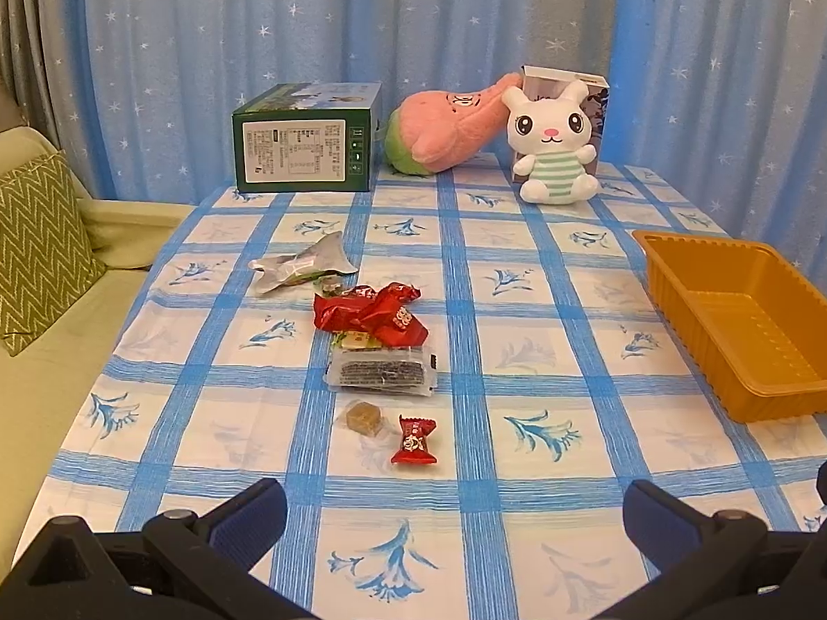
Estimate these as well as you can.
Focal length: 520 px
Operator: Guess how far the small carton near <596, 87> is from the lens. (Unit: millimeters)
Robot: It's roughly 687mm from the lens.
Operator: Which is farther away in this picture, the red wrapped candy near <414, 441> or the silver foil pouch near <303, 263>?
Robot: It's the silver foil pouch.
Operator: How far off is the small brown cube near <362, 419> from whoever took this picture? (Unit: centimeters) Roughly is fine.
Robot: 37cm, roughly.
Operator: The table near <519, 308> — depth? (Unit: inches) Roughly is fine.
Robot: It's roughly 20in from the lens.
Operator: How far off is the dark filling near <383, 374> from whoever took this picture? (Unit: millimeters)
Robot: Depth: 400mm.
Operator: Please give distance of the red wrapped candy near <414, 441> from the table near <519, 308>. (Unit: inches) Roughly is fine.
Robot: Around 9in, point to point.
